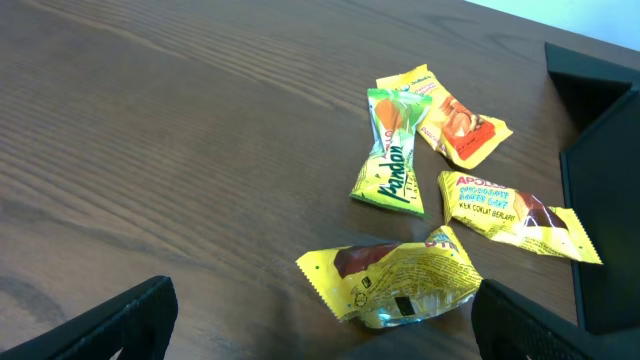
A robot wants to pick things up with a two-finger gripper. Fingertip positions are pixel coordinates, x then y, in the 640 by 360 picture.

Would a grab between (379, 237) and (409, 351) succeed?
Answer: Yes

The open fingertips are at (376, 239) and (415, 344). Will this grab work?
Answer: Yes

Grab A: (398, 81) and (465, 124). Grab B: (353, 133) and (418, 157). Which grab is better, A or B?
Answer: B

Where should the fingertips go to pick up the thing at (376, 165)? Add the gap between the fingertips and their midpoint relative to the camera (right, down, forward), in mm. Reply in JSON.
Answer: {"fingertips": [[363, 100], [422, 152]], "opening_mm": 77, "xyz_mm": [63, -50, 296]}

